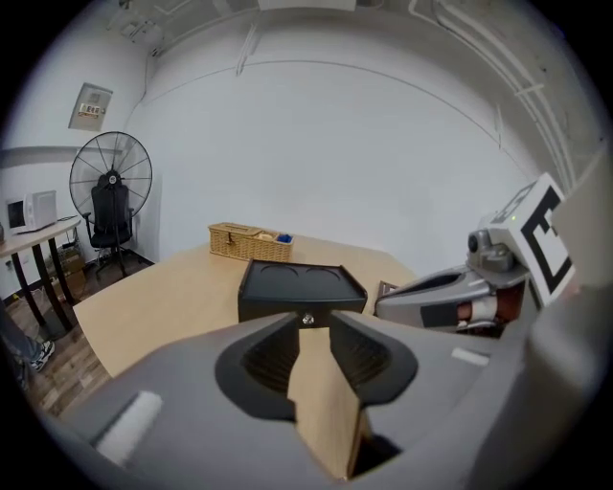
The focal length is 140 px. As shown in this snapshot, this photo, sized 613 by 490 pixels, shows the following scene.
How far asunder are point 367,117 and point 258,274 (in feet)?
3.726

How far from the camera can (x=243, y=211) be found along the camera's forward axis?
98.6 cm

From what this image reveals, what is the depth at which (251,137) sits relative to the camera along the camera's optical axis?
0.840 meters

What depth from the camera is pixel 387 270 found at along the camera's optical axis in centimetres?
63.0

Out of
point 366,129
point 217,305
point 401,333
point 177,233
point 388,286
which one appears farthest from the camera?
point 177,233

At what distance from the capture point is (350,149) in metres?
0.816

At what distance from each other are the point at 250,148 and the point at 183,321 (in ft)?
3.496

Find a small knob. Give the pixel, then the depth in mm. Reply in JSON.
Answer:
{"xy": [309, 319], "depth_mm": 241}

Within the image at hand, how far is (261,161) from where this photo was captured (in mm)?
882

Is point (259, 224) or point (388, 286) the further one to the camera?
point (259, 224)

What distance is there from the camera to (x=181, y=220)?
3.485 ft

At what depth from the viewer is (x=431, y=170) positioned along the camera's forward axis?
2.580ft

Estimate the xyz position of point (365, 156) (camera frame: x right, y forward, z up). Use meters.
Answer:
(0.370, 0.818, 0.572)

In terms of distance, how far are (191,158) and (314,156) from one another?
3.393 feet

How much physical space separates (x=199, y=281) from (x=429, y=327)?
1.427 ft

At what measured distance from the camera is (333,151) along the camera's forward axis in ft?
2.720

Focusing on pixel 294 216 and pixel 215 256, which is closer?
pixel 215 256

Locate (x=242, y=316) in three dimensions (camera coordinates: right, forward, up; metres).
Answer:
(-0.110, 0.216, -0.121)
